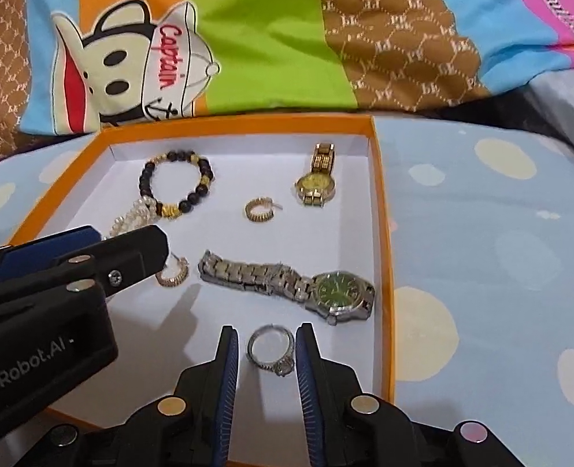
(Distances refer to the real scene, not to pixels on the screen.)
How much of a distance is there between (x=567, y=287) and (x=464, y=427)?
0.461ft

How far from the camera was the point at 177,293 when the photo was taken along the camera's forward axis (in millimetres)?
171

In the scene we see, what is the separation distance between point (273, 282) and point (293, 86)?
256 millimetres

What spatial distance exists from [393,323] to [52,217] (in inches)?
8.43

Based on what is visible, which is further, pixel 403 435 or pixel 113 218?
pixel 113 218

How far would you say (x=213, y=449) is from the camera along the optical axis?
0.210ft

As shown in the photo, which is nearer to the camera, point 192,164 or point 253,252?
point 253,252

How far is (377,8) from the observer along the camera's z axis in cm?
32.3

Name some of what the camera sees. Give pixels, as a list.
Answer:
- silver ring [273,349]

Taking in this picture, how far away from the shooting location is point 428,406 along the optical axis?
12.0cm

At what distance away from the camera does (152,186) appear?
23.8cm

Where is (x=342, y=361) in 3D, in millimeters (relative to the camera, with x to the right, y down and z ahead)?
(23, 52, 139)

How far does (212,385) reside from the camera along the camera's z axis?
0.273 ft

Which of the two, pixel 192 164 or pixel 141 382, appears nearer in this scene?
pixel 141 382

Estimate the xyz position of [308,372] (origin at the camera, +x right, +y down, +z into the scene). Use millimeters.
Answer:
(6, 37, 91)

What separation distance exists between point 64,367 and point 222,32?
37.6 cm

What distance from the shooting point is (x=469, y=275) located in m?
0.161

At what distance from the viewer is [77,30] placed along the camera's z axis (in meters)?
0.309
